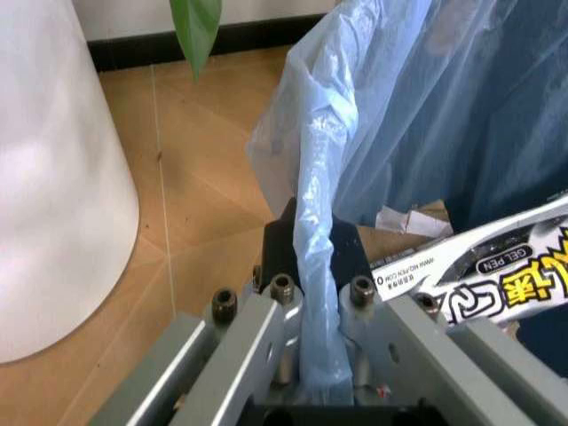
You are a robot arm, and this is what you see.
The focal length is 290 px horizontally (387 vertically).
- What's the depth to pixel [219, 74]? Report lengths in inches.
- 30.0 inches.
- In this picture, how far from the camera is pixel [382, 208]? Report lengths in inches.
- 8.4 inches.
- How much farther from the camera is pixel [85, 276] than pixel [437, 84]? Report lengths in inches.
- 9.7 inches.
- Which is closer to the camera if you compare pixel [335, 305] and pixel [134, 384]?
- Pixel [134, 384].
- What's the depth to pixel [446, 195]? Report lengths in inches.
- 8.3 inches.
